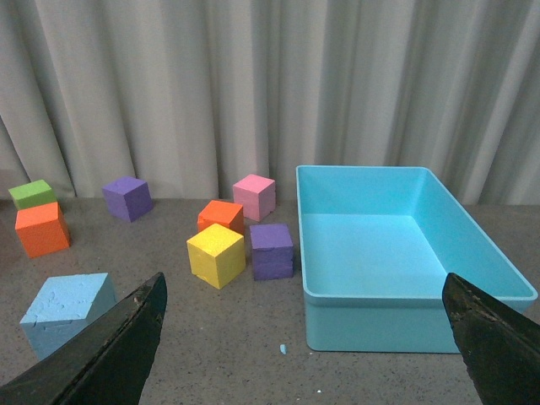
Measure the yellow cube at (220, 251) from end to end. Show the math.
Real size ~ 9.5 cm
Edge pixels: (193, 272), (241, 235)
Apparent size = sqrt((241 - 193)**2 + (272 - 235)**2) = 61 px
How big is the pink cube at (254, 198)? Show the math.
Real size ~ 9.0 cm
Edge pixels: (254, 175), (254, 219)
Apparent size = 219 - 175 = 44 px
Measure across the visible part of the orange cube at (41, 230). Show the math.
Real size ~ 8.1 cm
Edge pixels: (35, 207), (48, 252)
Apparent size = sqrt((48 - 35)**2 + (252 - 207)**2) = 47 px
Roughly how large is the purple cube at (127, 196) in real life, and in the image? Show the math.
Real size ~ 9.0 cm
Edge pixels: (121, 177), (135, 219)
Apparent size = sqrt((135 - 121)**2 + (219 - 177)**2) = 44 px
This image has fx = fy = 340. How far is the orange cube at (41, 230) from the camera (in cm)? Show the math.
Depth = focal length * real size / apparent size = 340 * 8.1 / 47 = 58.6 cm
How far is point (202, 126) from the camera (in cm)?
65.5
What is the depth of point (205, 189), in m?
0.724
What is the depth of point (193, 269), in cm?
51.0
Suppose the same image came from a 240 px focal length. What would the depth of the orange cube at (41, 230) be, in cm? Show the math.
Depth = focal length * real size / apparent size = 240 * 8.1 / 47 = 41.4 cm
